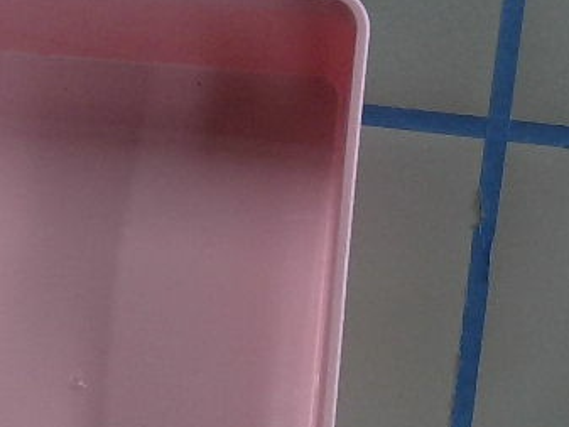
Is the distance from the camera to point (230, 90) smaller than the distance from the camera to point (265, 31)?
Answer: No
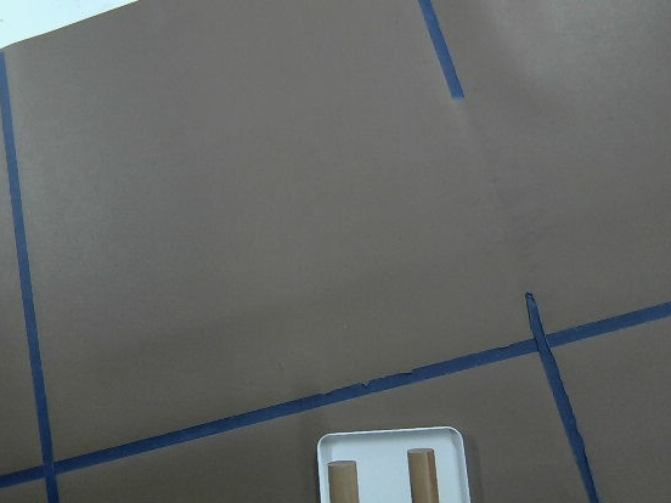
Is the distance from the camera to point (176, 4) smaller than the distance from the camera to point (347, 476)?
Answer: No
